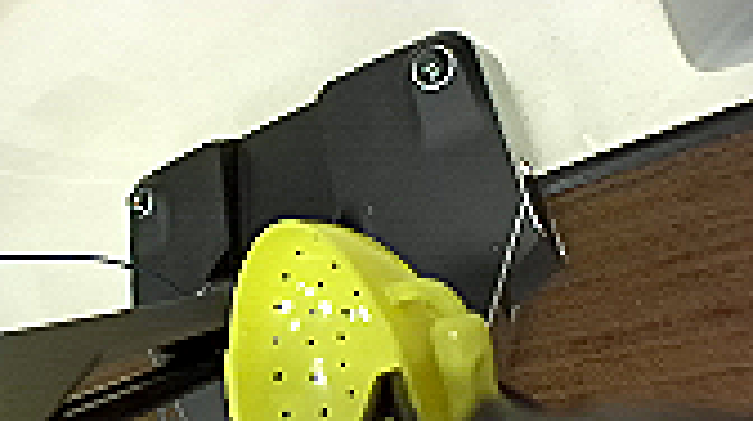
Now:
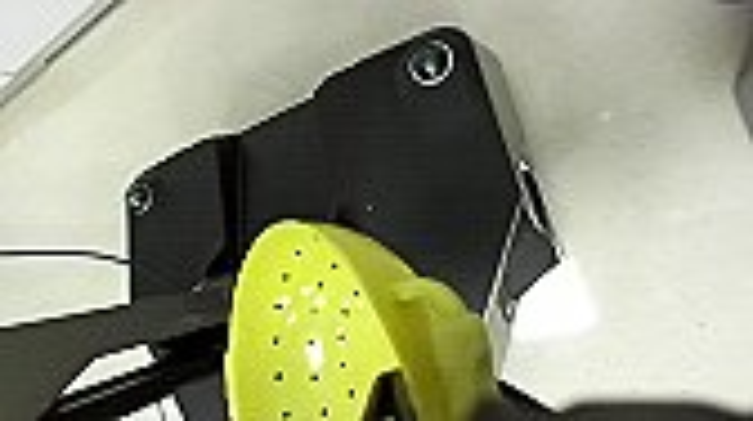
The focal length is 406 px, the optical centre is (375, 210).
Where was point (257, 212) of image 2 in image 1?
[260, 215]
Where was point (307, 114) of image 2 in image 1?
[309, 118]
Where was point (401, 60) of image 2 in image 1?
[402, 64]
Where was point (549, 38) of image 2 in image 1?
[548, 40]
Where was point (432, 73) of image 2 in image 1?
[433, 78]
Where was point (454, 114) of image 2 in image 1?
[456, 116]
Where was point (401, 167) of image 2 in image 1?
[403, 169]
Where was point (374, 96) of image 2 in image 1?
[376, 99]
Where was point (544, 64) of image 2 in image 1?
[544, 67]
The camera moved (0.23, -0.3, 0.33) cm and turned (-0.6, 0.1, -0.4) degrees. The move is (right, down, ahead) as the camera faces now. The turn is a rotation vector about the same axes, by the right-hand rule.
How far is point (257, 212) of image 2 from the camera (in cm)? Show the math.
In image 1: (260, 215)
Lens distortion: small
With the camera's turn undone = (260, 215) rotated by (0.6, -0.1, 0.4) degrees = (259, 210)
Shift in x = 259 - 257 = 2 px, too small to triangulate
Estimated depth: about 63.1 cm
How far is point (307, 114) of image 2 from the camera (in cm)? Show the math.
In image 1: (309, 118)
Lens distortion: small
With the camera's turn undone = (309, 118) rotated by (0.6, -0.1, 0.4) degrees = (309, 113)
Shift in x = 309 - 307 = 2 px, too small to triangulate
Estimated depth: about 62.2 cm
